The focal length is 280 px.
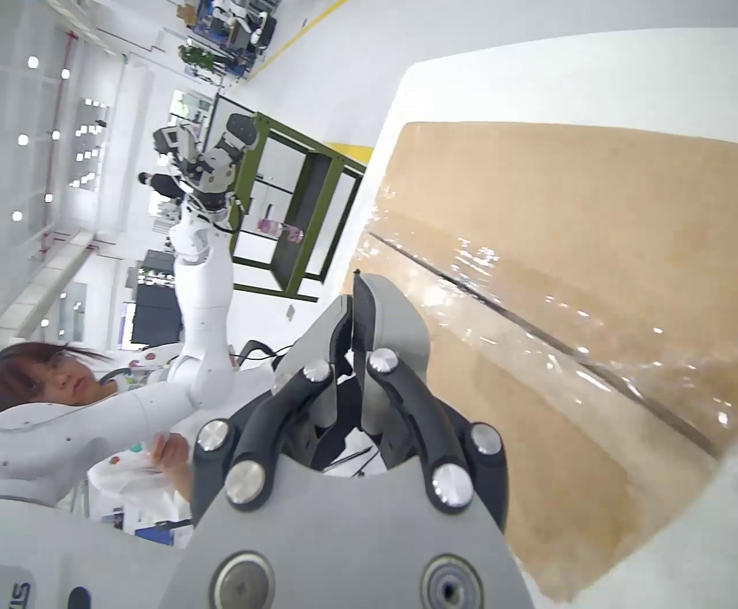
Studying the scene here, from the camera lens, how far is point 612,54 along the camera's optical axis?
0.838 ft

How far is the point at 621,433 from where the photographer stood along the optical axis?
0.120m

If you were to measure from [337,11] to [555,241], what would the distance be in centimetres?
360.4

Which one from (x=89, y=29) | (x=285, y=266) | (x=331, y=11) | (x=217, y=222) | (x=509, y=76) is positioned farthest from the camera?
(x=89, y=29)

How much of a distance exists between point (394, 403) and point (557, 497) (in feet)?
0.461

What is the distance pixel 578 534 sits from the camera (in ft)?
0.417

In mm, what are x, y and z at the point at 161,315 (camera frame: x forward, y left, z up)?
(3783, 2712, -284)

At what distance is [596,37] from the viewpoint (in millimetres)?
267

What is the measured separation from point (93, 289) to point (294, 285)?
216.02 inches

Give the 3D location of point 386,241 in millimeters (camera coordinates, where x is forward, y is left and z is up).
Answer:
(281, -30, 54)

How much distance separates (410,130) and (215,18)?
572.7 centimetres

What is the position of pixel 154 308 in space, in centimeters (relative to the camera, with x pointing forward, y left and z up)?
(375.4, 279.1, -19.5)

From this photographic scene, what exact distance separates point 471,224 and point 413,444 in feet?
0.580

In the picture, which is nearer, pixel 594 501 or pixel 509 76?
pixel 594 501

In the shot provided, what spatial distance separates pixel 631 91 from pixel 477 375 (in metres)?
0.333

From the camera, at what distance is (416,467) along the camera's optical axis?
5.9 cm

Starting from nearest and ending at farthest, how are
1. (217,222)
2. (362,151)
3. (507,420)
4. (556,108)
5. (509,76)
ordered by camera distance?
(507,420) < (556,108) < (509,76) < (217,222) < (362,151)

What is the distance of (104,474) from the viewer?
0.559m

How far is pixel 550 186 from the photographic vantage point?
0.159 meters

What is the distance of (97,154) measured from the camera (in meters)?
4.585

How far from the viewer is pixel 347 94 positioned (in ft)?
6.855

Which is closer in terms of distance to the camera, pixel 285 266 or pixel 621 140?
pixel 621 140
